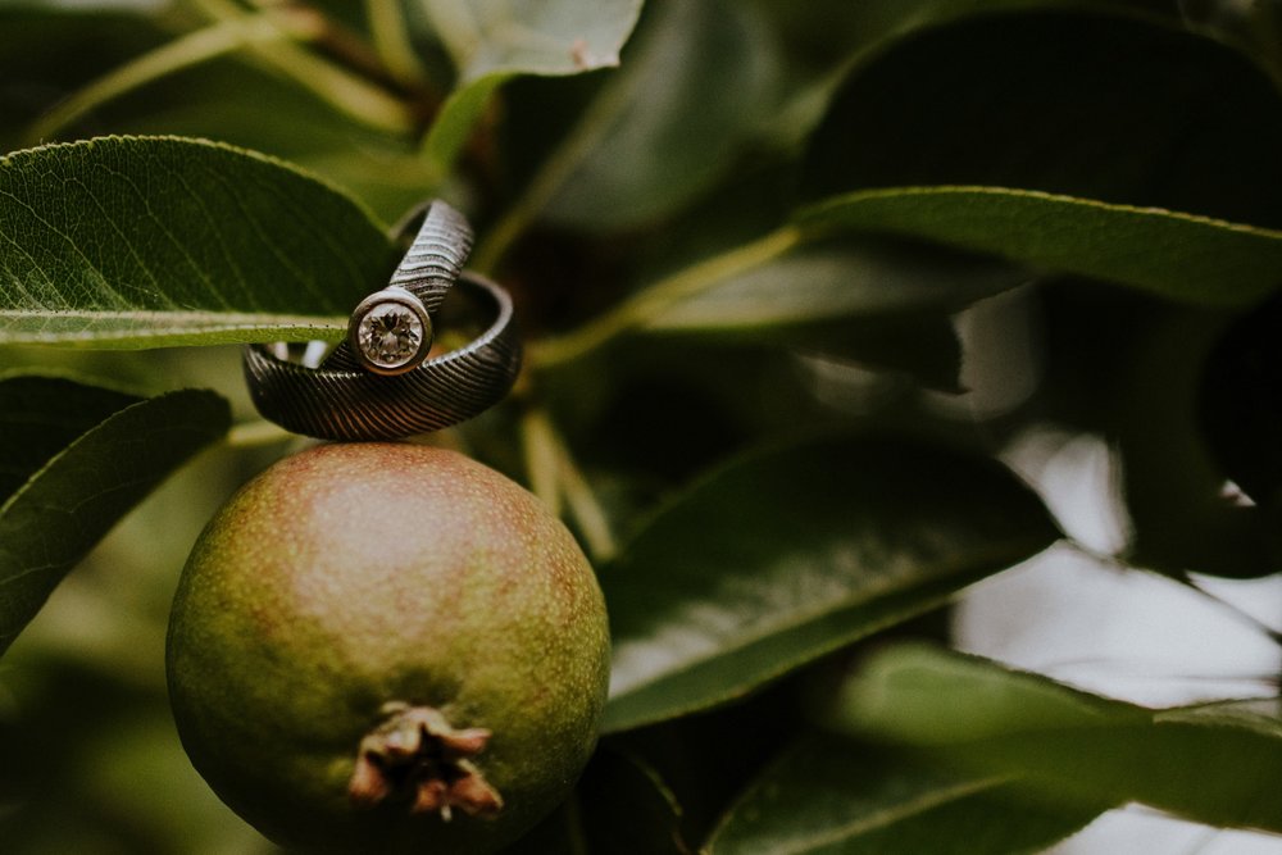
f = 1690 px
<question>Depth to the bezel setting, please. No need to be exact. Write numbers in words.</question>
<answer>five inches</answer>
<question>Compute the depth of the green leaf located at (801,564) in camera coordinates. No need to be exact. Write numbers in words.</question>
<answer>six inches</answer>
